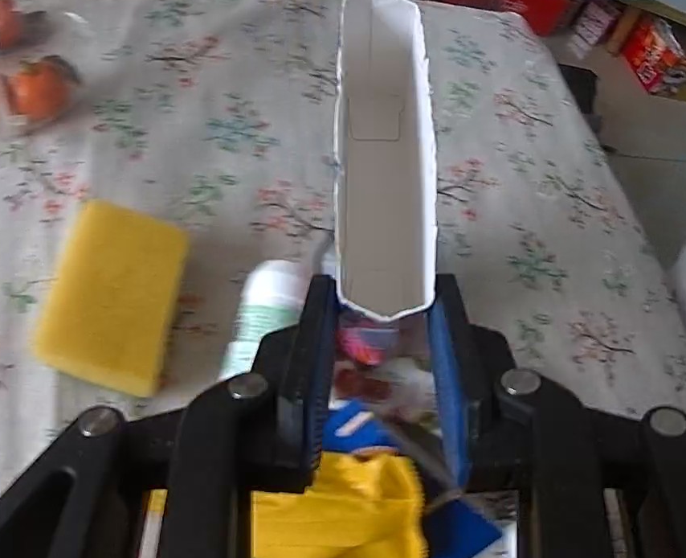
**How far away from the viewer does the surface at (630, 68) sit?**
Roughly 101.9 cm.

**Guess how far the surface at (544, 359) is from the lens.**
Maybe 28.8 cm.

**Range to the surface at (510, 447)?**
Approximately 7.2 cm.

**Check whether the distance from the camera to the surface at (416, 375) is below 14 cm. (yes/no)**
no

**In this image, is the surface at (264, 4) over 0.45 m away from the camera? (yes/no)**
no

